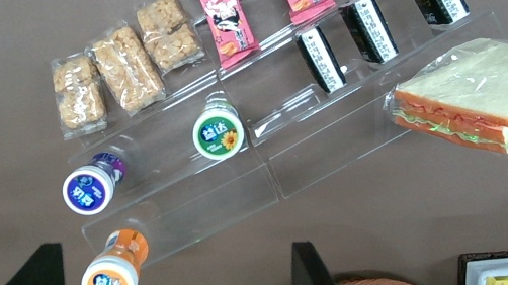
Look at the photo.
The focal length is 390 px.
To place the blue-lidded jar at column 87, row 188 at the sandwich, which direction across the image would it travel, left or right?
right

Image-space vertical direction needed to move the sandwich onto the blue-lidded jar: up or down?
down

